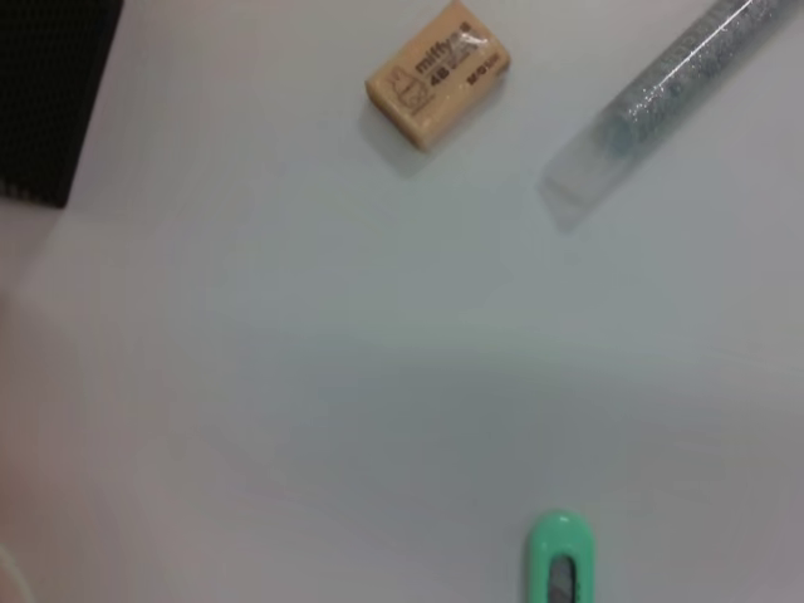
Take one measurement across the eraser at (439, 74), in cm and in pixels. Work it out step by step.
Physical size ≈ 3.4 cm
Opposite edges: (391, 120), (487, 30)
Apparent size = √((487 - 391)² + (120 - 30)²) = 132 px
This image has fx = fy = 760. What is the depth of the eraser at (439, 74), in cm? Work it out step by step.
Distance = focal length × physical size / apparent size = 760 × 3.4 / 132 = 19.6 cm
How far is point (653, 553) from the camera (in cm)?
19.3
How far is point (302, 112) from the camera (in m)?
0.214
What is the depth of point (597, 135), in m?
0.208
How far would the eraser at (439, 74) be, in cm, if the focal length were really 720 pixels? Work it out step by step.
Distance = focal length × physical size / apparent size = 720 × 3.4 / 132 = 18.5 cm
